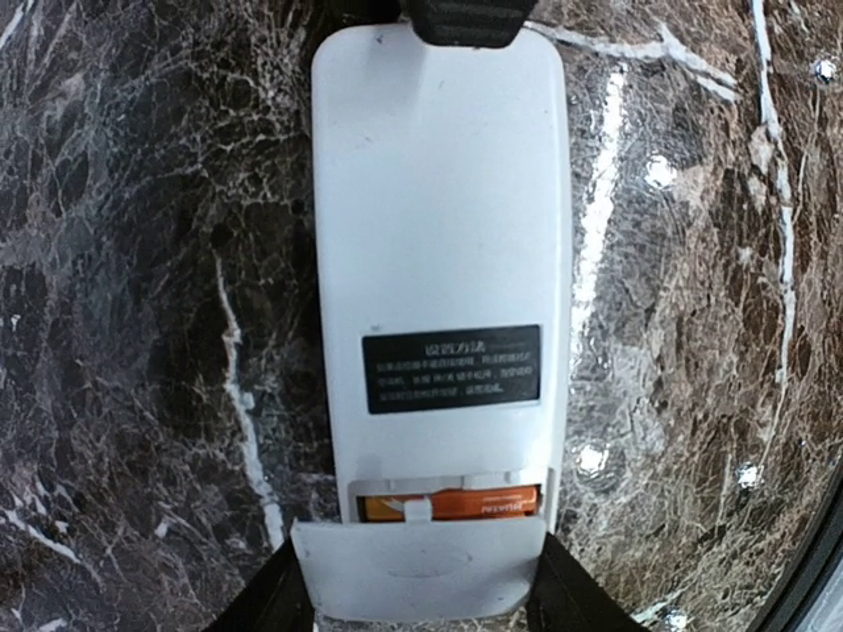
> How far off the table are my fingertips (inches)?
The tips are 1.0 in up.
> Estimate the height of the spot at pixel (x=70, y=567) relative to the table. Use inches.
It's 0.0 in up.
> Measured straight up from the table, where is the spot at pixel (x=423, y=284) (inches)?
It's 0.7 in up.
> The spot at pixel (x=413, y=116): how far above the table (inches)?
It's 0.7 in up.
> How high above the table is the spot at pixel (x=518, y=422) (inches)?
Its height is 0.7 in.
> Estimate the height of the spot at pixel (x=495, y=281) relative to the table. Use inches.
Its height is 0.7 in.
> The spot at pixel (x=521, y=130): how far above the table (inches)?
It's 0.7 in up.
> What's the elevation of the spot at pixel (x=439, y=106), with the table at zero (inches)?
It's 0.7 in up.
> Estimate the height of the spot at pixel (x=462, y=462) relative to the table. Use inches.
It's 0.7 in up.
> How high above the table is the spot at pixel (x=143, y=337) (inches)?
Its height is 0.0 in.
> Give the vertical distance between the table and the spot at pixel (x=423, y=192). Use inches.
It's 0.7 in up.
